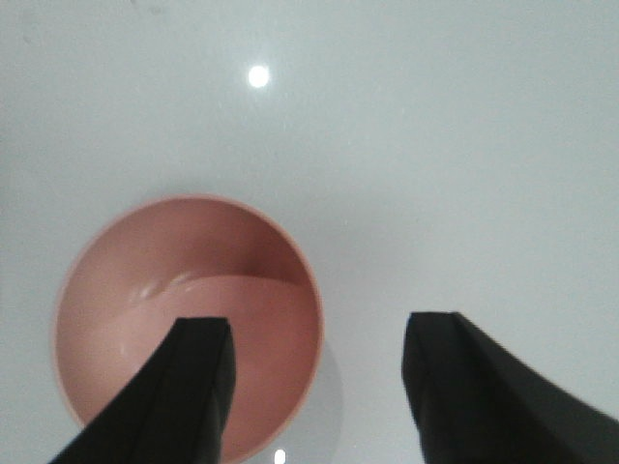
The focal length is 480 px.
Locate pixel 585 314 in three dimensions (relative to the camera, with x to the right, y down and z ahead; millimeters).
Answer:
(164, 55, 282)

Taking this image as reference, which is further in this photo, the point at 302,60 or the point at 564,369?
the point at 302,60

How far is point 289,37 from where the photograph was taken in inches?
12.77

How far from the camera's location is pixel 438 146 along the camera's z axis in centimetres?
30.6

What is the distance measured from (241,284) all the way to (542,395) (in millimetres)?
213

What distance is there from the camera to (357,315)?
0.28 metres

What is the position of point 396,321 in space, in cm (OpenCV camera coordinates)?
(5.3, 5.9, 28.1)

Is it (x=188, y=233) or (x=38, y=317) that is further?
(x=38, y=317)

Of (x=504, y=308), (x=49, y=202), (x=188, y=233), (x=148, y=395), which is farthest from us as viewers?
(x=49, y=202)

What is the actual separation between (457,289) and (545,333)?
5.5 cm

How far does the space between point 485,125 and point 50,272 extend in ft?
0.94

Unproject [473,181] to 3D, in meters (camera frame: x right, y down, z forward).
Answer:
(0.105, -0.025, 0.301)

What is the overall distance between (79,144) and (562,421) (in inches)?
12.35

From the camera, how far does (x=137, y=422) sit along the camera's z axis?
8.0 cm

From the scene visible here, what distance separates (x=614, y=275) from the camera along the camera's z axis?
28.6 cm

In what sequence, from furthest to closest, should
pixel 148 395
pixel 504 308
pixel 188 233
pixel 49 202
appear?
pixel 49 202 > pixel 504 308 > pixel 188 233 > pixel 148 395

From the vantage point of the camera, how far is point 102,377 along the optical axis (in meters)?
0.25

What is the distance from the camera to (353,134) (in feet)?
1.01

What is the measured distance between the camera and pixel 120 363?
260mm

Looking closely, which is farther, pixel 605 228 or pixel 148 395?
pixel 605 228

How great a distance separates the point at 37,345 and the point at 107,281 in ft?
0.26

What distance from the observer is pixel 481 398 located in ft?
0.28

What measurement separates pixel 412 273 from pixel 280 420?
0.12m
